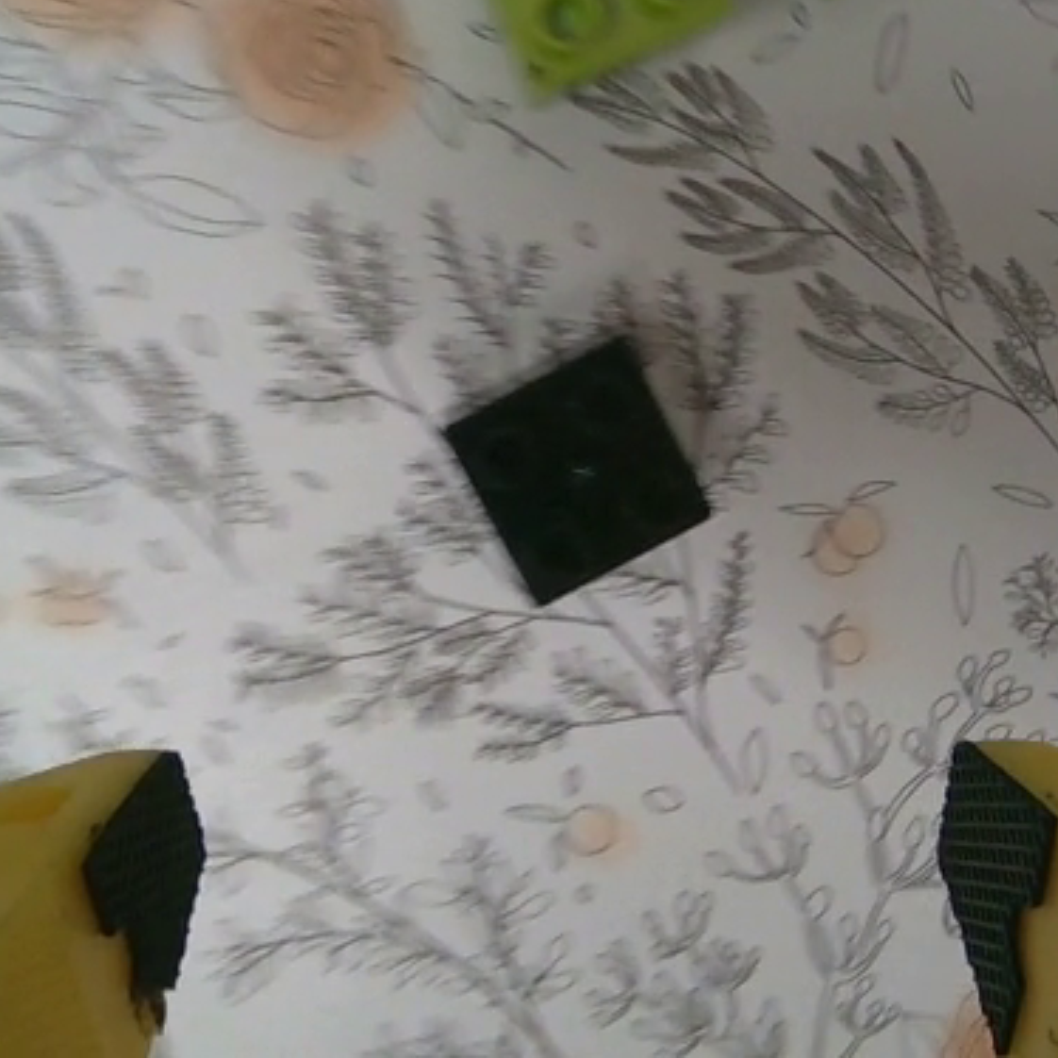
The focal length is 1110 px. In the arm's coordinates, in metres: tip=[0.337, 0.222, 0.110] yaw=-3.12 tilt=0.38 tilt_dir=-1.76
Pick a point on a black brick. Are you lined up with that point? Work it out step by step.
Black brick: pixel (575, 468)
Spot straight below the gripper: (526, 585)
Gap right in the picture ≈ 0.007 m
Gap up in the picture ≈ 0.018 m
Picture right, in the arm's axes = (cos(yaw), sin(yaw)) = (cos(-3.12), sin(-3.12)) = (-1.000, -0.022)
Picture up, in the arm's axes = (-sin(yaw), cos(yaw)) = (0.022, -1.000)
Move = gap right · picture right + gap up · picture up = 0.007 · (-1.000, -0.022) + 0.018 · (0.022, -1.000) = (-0.007, -0.018) m
Goal = tip + move = (0.337, 0.222) + (-0.007, -0.018) = (0.330, 0.204) m
Length of the move = √((-0.007)² + (-0.018)²) = 0.019 m
Lined up (within 0.02 m)? 0.019 < 0.02, so yes
